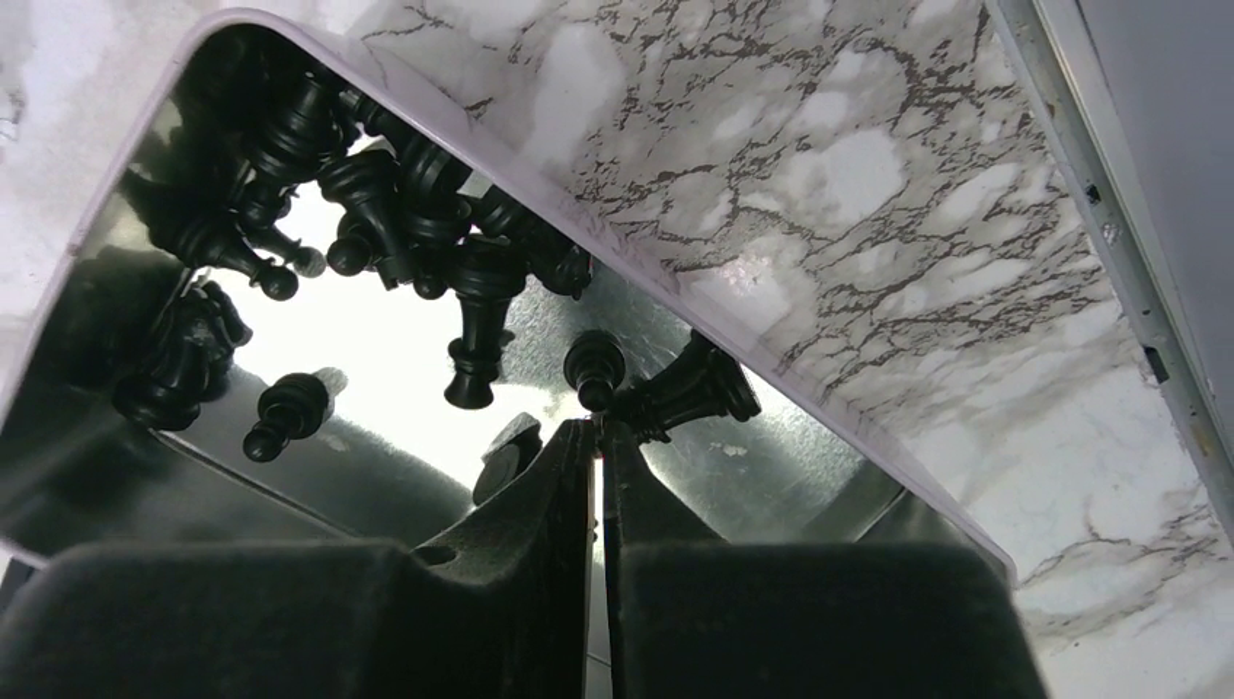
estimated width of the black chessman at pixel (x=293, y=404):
14 millimeters
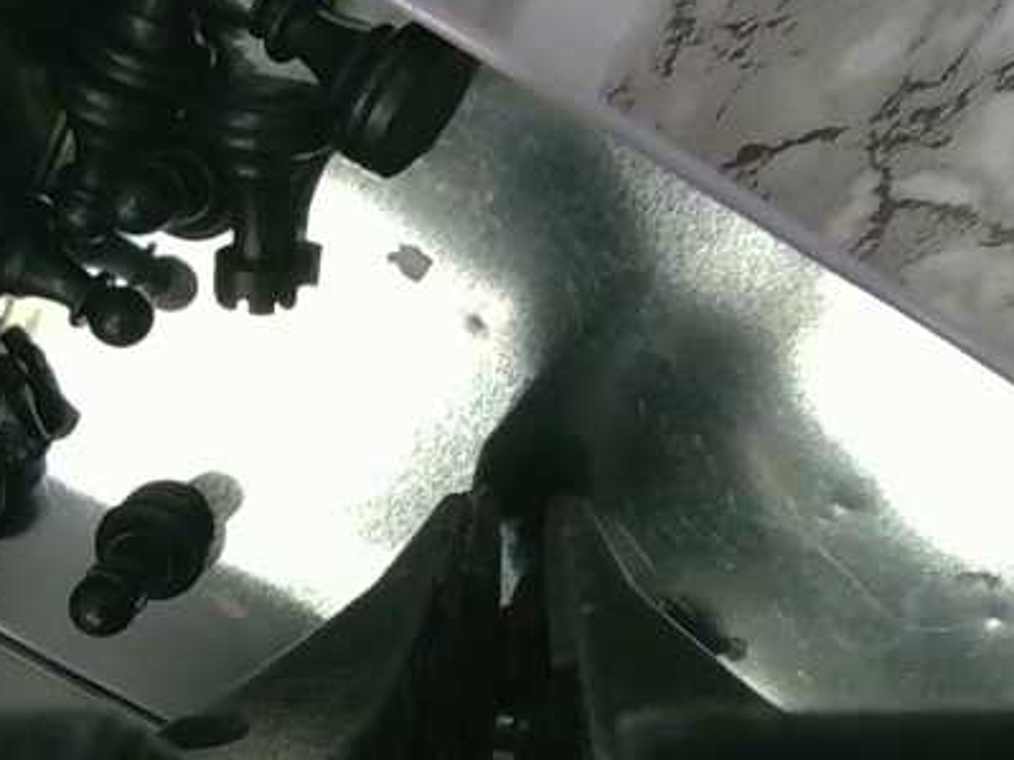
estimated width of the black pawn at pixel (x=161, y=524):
15 millimeters
